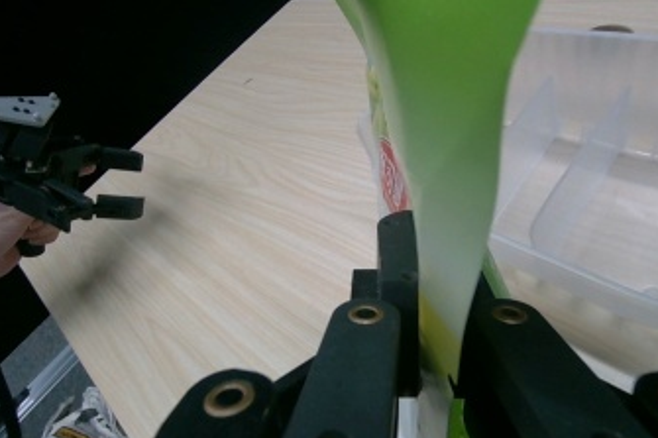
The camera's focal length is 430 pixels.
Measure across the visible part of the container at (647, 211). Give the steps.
Real span ≈ 16.5 cm
Opposite edges: (632, 315), (653, 37)
Span in the image = √((653 - 632)² + (315 - 37)²) = 279 px
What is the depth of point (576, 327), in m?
0.263
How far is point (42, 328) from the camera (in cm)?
147.2
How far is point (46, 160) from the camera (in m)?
0.394
